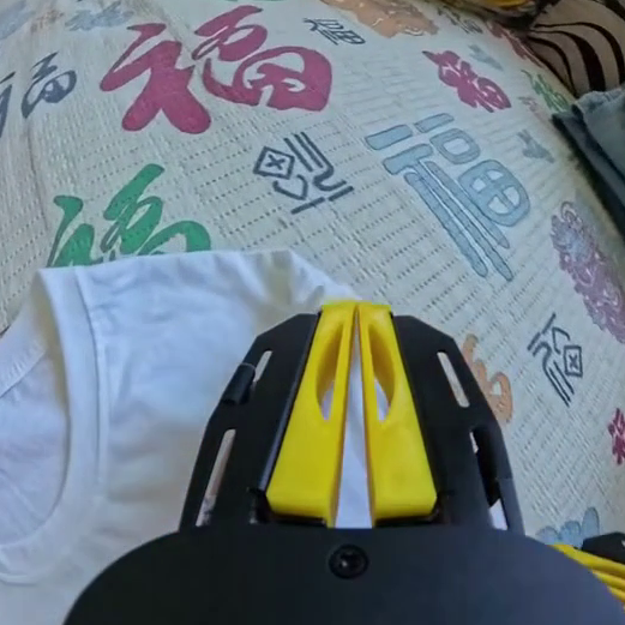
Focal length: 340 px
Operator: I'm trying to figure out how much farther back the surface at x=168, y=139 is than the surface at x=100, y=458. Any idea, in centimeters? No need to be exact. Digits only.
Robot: 6
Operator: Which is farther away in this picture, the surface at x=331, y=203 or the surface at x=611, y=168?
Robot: surface at x=611, y=168
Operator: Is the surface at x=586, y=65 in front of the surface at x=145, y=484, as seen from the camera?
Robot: no
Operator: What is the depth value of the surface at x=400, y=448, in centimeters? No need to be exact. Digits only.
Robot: 7
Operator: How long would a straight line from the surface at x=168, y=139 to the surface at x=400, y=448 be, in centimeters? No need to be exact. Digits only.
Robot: 24
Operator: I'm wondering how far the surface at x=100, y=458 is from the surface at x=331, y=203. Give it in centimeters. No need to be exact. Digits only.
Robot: 20
